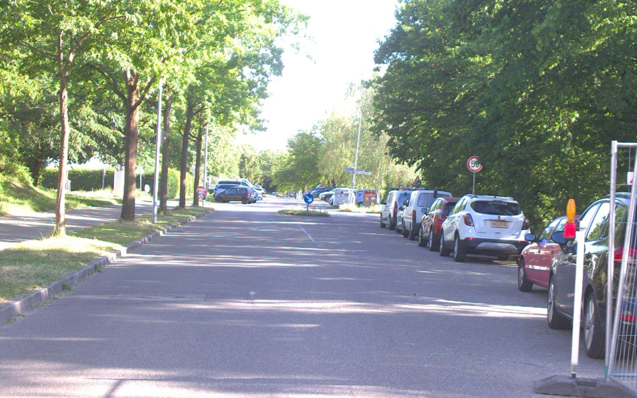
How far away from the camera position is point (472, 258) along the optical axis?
2959cm

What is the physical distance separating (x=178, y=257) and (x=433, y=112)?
35.2m

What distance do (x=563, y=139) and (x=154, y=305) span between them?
18.6 meters

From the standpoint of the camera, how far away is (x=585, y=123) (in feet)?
107

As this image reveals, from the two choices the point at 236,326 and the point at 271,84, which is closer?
the point at 236,326

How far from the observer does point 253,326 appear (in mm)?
13699

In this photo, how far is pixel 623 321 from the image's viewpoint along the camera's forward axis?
31.6 ft

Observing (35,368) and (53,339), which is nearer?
(35,368)

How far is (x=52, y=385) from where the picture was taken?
31.0 ft

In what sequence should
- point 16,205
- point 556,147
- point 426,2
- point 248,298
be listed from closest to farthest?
point 248,298
point 556,147
point 16,205
point 426,2

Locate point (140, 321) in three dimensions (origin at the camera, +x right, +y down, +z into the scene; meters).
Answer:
(-2.03, 1.39, 14.00)

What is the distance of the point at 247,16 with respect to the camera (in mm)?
35837

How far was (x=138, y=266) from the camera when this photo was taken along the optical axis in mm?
23438

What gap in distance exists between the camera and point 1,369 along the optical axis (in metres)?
10.3

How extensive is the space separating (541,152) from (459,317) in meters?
23.0

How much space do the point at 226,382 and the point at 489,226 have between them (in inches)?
781

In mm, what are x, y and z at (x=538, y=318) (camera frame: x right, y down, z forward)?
(2883, 1555, 16129)

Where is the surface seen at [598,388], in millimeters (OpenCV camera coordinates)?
(2182, 1466, 9590)

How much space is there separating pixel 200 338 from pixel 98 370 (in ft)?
7.88

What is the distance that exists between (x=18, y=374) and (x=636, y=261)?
16.5ft

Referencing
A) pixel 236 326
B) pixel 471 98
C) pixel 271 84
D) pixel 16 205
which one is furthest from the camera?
pixel 271 84

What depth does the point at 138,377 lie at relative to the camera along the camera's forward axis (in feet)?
32.5

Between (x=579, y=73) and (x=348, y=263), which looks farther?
(x=579, y=73)
